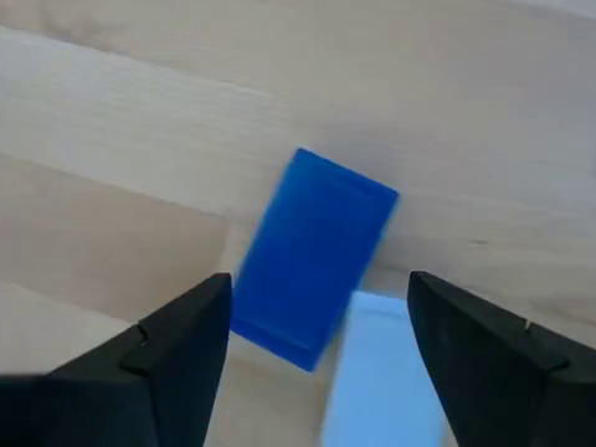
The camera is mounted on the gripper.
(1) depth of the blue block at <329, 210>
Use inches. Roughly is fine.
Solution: Its depth is about 5 inches.
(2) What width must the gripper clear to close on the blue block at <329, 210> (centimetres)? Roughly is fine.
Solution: The blue block at <329, 210>: about 3 centimetres.
